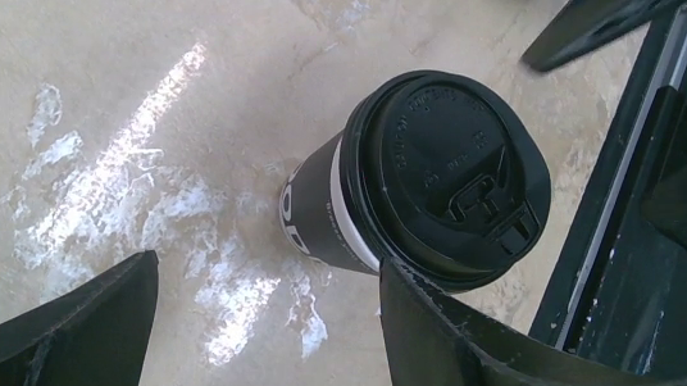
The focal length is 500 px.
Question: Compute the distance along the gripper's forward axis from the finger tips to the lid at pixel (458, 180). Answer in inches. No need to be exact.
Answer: 2

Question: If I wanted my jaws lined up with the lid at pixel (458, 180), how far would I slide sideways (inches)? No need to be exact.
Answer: right by 3

